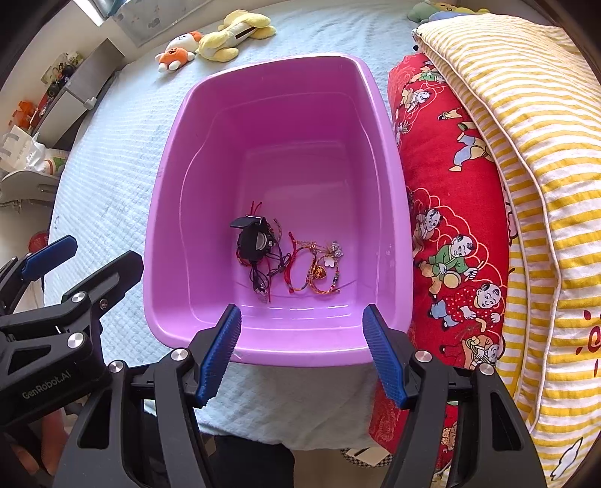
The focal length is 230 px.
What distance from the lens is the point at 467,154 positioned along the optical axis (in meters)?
0.159

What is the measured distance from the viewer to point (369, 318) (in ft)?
0.360

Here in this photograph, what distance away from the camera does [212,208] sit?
0.323m

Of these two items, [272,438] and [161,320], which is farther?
[272,438]

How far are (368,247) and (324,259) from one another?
0.092 meters

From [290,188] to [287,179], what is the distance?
0.019m

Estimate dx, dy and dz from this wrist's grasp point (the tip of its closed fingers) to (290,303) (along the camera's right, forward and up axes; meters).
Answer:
(-0.019, 0.230, -0.037)

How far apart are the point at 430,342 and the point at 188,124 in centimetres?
37.5

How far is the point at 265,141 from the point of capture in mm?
387

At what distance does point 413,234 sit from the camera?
0.222 metres

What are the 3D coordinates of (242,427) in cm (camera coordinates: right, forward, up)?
(-10.9, 33.0, -31.7)

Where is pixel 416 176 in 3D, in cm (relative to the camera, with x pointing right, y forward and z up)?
(12.3, 21.7, 8.6)

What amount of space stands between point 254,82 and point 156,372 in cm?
35.0

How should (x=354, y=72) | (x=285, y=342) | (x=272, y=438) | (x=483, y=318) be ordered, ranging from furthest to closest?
(x=272, y=438) > (x=354, y=72) > (x=285, y=342) > (x=483, y=318)

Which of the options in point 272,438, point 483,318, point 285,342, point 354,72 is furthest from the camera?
point 272,438

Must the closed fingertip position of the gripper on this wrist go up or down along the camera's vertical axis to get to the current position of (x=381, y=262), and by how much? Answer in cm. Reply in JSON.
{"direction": "up", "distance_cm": 3.1}

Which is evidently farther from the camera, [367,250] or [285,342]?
[367,250]

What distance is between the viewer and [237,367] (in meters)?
0.354

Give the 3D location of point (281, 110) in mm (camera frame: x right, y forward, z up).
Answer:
(-33, 315, 232)

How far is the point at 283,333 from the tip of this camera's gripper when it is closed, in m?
0.098

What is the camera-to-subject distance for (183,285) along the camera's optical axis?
0.814 ft

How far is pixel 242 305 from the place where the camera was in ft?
1.208

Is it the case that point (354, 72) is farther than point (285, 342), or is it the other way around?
point (354, 72)

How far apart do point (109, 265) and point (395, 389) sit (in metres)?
0.134

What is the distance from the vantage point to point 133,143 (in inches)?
18.88

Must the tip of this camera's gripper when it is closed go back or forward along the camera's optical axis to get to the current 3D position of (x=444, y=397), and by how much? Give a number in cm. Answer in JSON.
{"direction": "back", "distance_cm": 7.6}

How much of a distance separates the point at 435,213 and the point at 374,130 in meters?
0.105
